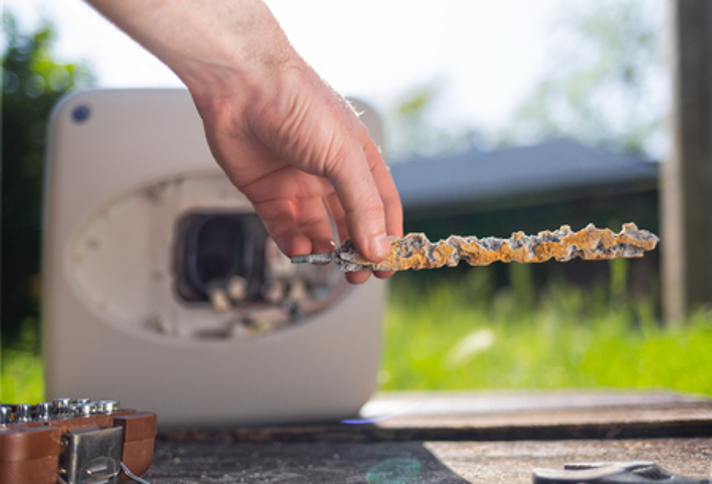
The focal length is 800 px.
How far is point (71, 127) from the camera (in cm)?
69.7
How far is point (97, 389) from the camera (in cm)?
68.4
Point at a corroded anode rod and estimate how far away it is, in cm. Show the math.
Location: (497, 249)
Edge pixels: (295, 261), (658, 239)
Size in pixels = √((658 − 295)² + (261 − 239)²) = 364 px
Physical size ≈ 23.0 cm
Depth = focal length × physical size ÷ size in pixels = 800 × 23.0 ÷ 364 = 50.5 cm
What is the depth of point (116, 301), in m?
0.730
